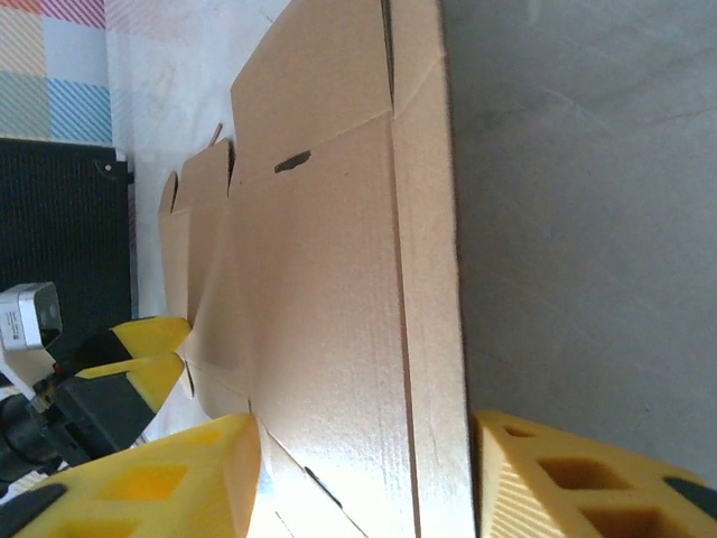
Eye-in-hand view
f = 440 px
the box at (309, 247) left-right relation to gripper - left
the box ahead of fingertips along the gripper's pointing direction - 11.1cm
